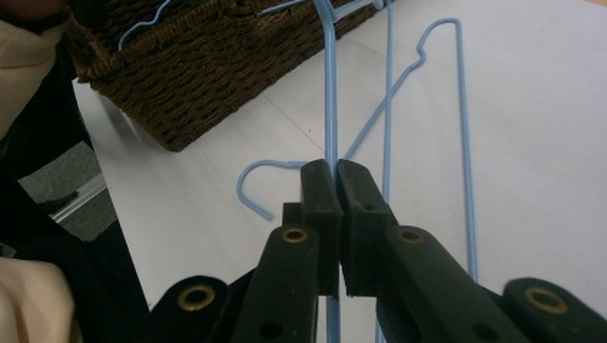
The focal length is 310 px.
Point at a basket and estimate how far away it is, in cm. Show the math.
Pixel: (215, 65)
Edge pixels: (76, 75), (284, 75)
Apparent size = 284 - 76 = 208 px
Physical size ≈ 19.4 cm
Depth = focal length · physical size / apparent size = 310 · 19.4 / 208 = 28.9 cm
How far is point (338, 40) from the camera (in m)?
0.368
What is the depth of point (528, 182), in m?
0.231
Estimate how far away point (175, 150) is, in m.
0.334
